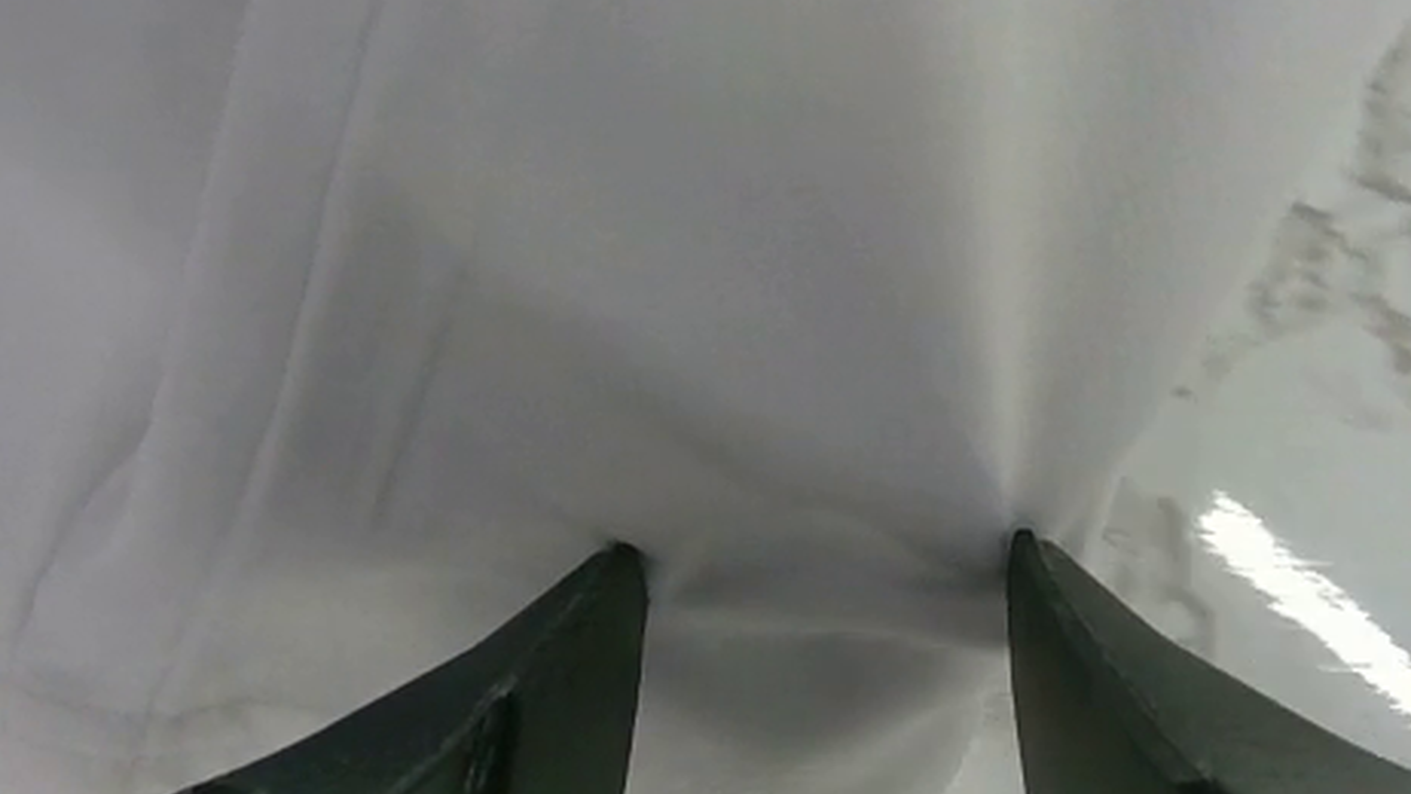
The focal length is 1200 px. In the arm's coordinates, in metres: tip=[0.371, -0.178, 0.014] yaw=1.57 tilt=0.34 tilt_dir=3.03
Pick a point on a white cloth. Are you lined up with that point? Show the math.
White cloth: pixel (444, 138)
Where the gripper would land: (819, 569)
Gap right in the picture ≈ -0.037 m
Gap up in the picture ≈ 0.056 m
Picture right, in the arm's axes = (cos(yaw), sin(yaw)) = (cos(1.57), sin(1.57)) = (0.001, 1.000)
Picture up, in the arm's axes = (-sin(yaw), cos(yaw)) = (-1.000, 0.001)
Move = gap right × picture right + gap up × picture up = -0.037 × (0.001, 1.000) + 0.056 × (-1.000, 0.001) = (-0.056, -0.037) m
Target = tip + move = (0.371, -0.178) + (-0.056, -0.037) = (0.315, -0.215) m
Length of the move = √((-0.056)² + (-0.037)²) = 0.067 m
Lined up (within 0.02 m)? 0.067 ≥ 0.02, so no
